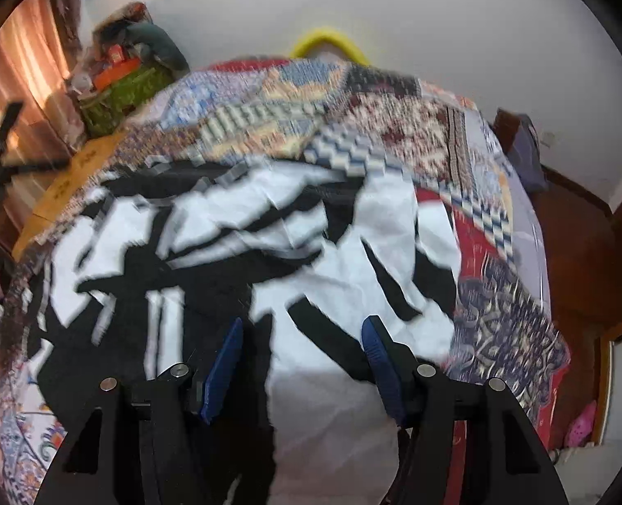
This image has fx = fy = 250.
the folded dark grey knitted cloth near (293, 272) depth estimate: Not visible.
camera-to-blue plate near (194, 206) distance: No blue plate visible.
black-and-white patterned garment position in the image: (235, 250)
